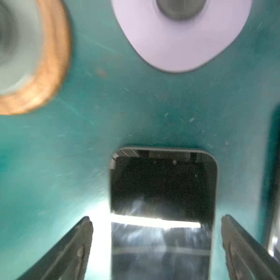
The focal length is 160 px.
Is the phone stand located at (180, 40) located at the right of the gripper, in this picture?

Yes

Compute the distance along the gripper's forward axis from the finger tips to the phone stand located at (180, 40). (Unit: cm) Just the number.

5.7

